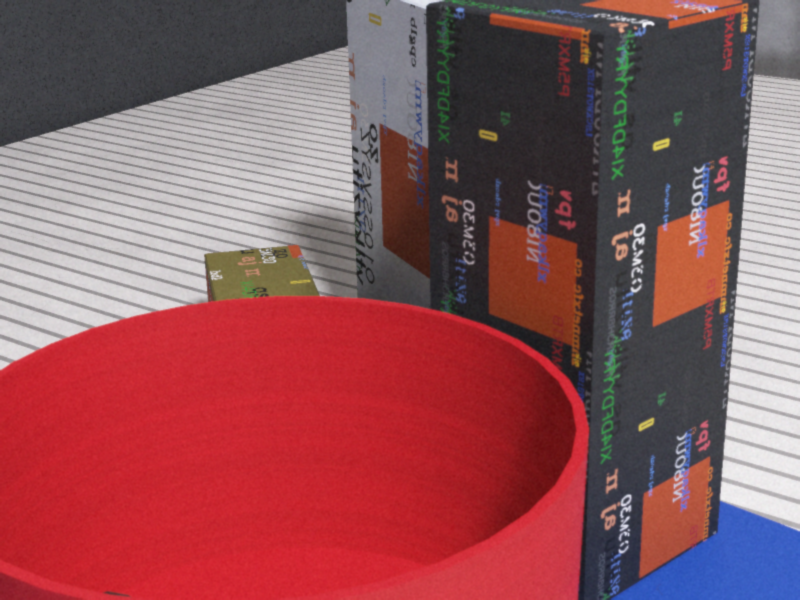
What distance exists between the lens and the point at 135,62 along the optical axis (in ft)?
3.482

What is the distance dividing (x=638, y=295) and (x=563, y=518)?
10.2cm

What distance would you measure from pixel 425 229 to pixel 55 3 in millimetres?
553

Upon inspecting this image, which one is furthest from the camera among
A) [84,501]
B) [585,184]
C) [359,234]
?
[359,234]

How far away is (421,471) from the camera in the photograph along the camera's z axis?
433 mm

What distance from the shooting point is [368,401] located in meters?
0.433

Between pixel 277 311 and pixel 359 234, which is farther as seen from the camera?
pixel 359 234

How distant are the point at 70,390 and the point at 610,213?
0.555 feet

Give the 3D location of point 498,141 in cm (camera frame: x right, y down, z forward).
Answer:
(2.9, -4.7, 39.3)

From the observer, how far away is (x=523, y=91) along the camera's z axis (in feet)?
1.247

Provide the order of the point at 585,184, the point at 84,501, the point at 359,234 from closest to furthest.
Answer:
the point at 585,184, the point at 84,501, the point at 359,234

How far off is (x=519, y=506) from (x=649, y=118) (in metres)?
0.121

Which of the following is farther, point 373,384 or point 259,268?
point 259,268

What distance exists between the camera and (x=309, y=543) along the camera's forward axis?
45.6 centimetres

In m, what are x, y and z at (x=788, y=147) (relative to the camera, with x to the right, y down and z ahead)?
(0.267, -0.105, 0.915)

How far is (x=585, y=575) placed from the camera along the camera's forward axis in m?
0.417

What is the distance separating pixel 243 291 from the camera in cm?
58.3

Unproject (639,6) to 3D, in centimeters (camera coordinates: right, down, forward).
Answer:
(7.0, -8.5, 38.7)

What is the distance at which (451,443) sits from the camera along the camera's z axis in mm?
422

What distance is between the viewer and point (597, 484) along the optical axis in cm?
40.8

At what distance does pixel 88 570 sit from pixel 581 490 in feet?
0.578

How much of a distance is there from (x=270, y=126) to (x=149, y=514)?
59.8cm
